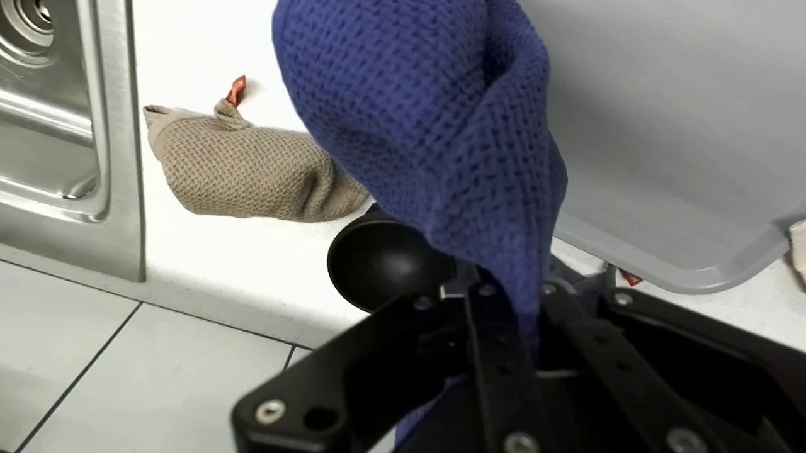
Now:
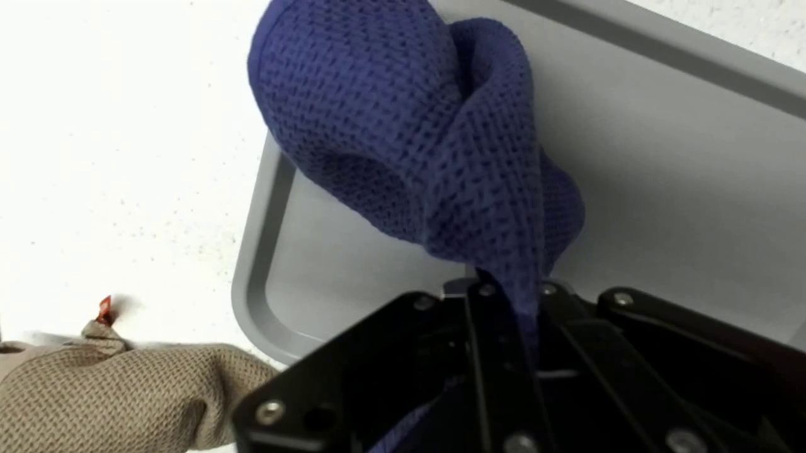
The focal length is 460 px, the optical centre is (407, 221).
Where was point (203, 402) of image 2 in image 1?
[316, 176]
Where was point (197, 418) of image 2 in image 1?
[309, 190]
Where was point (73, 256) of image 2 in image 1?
[211, 35]
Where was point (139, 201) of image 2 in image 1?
out of view
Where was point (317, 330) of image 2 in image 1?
hidden
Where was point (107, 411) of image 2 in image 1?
[248, 167]
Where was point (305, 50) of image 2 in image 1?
moved
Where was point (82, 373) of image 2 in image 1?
[225, 135]
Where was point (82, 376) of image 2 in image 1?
[225, 137]
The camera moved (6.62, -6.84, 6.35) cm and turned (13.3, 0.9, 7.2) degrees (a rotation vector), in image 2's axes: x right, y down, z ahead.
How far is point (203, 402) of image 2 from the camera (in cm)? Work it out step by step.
In image 1: (316, 176)
Lens distortion: small
With the camera's turn undone = (316, 176) rotated by (-13.3, -0.9, -7.2) degrees = (310, 295)
Parallax in x = 310 - 203 = 107 px
Pixels from centre = 310 - 407 = -97 px
Depth = (focal length * move right - pixels from centre * move ahead) / parallax = (460 * 6.62 - (-97) * 6.35) / 107 = (3045.2 - (-615.95)) / 107 = 3661.15 / 107 = 34.2 cm
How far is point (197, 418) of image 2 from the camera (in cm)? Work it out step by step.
In image 1: (309, 190)
Lens distortion: small
With the camera's turn undone = (309, 190) rotated by (-13.3, -0.9, -7.2) degrees = (304, 311)
Parallax in x = 304 - 197 = 107 px
Pixels from centre = 304 - 407 = -103 px
Depth = (focal length * move right - pixels from centre * move ahead) / parallax = (460 * 6.62 - (-103) * 6.35) / 107 = (3045.2 - (-654.05)) / 107 = 3699.25 / 107 = 34.6 cm
